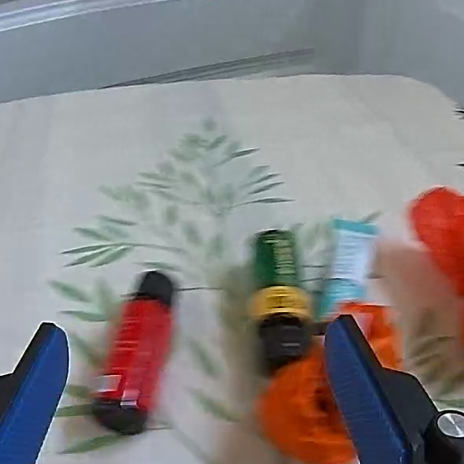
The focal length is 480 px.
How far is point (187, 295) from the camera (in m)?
0.22
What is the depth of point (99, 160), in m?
0.32
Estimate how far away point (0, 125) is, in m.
0.36
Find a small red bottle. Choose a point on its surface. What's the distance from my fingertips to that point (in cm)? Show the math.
Where the fingertips would meet: pixel (194, 335), depth ≈ 13.1 cm
Small red bottle: pixel (124, 396), depth ≈ 15.6 cm
Ahead = object depth - fingertip depth = 15.6 - 13.1 = 2.5 cm
Right of the fingertips ≈ -2.4 cm
Down from the fingertips ≈ 2.9 cm
Total distance = √(ahead² + right² + down²) = √(2.5² + (-2.4)² + 2.9²) = 4.5 cm
